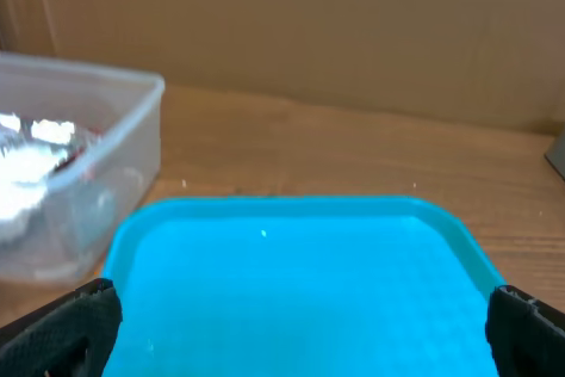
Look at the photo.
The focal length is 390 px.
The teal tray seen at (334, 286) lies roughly 0.217 m from the fingertips.
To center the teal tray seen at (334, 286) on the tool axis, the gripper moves 0.023 m to the right and 0.147 m down.
